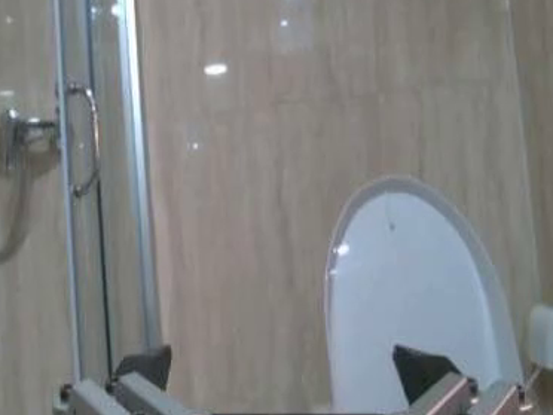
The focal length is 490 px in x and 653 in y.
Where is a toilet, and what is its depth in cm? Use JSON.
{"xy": [414, 283], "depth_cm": 106.9}
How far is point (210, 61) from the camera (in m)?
1.33
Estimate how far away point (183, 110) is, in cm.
132.0
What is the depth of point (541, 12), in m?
1.25
